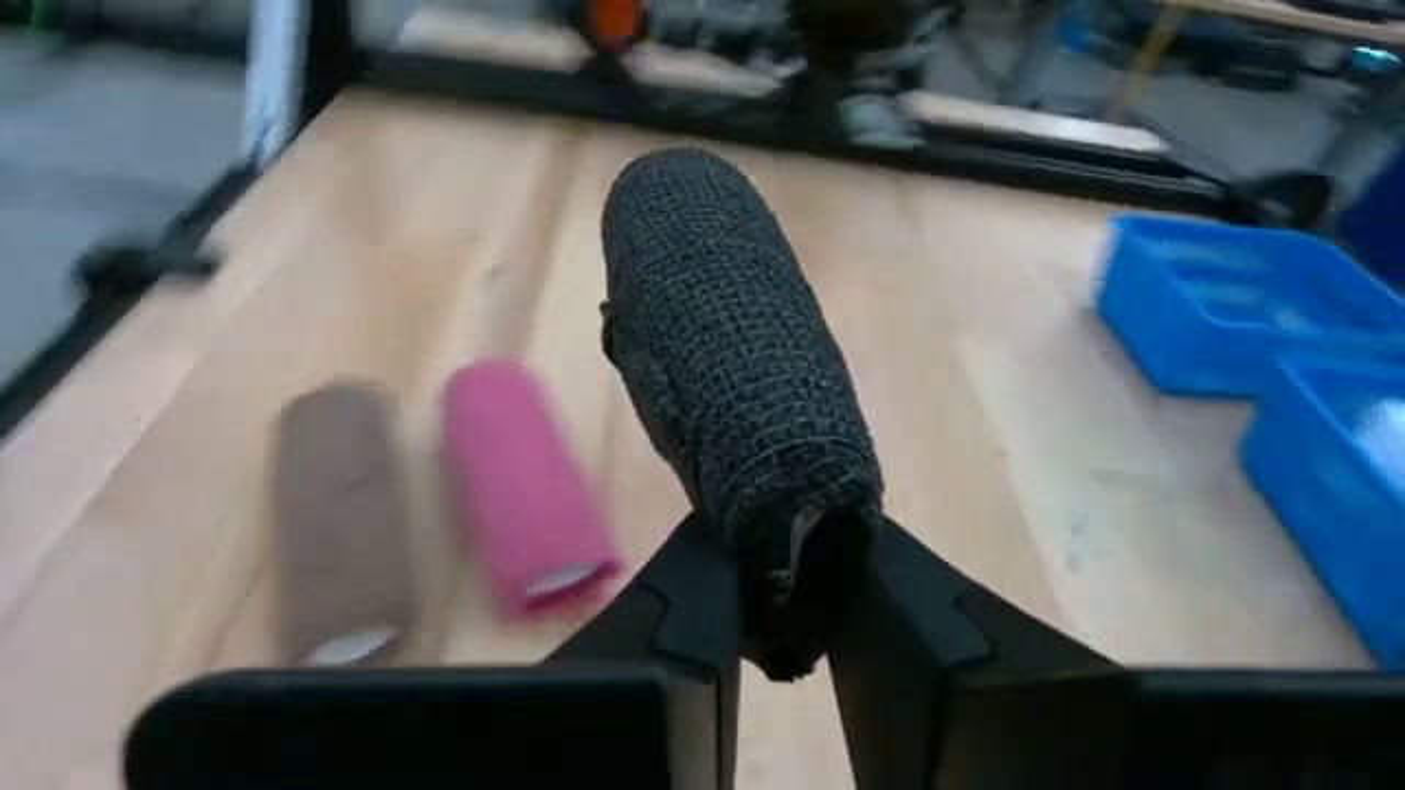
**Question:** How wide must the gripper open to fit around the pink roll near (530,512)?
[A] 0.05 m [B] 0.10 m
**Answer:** [A]

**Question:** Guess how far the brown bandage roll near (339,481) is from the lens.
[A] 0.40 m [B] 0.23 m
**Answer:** [B]

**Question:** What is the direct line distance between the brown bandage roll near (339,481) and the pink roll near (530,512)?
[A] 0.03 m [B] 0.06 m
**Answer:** [B]

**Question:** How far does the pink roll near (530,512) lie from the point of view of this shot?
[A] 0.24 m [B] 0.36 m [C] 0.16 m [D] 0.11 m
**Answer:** [A]

